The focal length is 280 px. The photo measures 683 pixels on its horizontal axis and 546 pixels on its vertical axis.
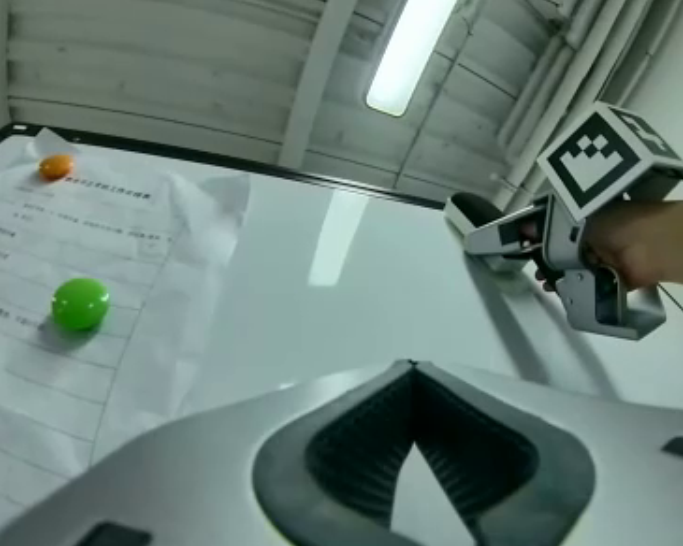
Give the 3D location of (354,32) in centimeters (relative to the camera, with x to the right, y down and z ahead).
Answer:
(0.2, -108.2, 102.4)

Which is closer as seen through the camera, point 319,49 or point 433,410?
point 433,410

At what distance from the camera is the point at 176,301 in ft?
0.492

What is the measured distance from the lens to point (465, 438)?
7.9cm

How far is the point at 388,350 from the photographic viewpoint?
16.5 centimetres

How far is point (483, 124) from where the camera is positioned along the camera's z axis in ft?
4.657

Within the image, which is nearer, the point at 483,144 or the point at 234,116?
the point at 234,116

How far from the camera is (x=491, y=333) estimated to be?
196mm

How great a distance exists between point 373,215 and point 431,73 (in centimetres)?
139.7

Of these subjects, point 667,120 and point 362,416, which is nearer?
point 362,416

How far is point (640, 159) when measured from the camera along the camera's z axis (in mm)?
98

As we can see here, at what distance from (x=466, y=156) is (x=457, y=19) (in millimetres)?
828

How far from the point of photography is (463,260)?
0.854 ft

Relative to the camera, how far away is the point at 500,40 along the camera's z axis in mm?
1039

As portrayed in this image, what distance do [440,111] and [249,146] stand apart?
1.058m

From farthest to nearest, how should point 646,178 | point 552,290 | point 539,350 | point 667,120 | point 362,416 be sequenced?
1. point 667,120
2. point 552,290
3. point 539,350
4. point 646,178
5. point 362,416

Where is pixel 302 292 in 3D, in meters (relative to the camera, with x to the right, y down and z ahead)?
(-0.024, 0.012, 0.180)

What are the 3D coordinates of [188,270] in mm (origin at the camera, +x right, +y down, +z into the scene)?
(-91, 0, 166)

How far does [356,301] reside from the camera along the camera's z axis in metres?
0.187

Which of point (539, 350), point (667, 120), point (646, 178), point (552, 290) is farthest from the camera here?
point (667, 120)

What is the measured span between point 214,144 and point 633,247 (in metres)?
1.623

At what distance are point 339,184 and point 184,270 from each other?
0.622 ft

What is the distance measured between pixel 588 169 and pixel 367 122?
1.445 metres
